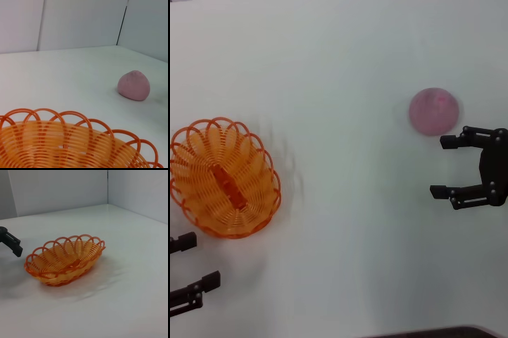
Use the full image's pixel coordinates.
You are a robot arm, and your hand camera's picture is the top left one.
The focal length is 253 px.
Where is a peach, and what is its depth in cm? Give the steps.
Location: (134, 85)
Opposite edges: (119, 79), (149, 91)
Size in pixels = √((149 - 119)² + (91 - 79)²) = 32 px
Physical size ≈ 6.3 cm
Depth = focal length × physical size / size in pixels = 253 × 6.3 / 32 = 49.8 cm
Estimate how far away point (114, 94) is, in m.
0.490
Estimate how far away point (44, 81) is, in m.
0.461
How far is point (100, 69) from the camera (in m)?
0.615
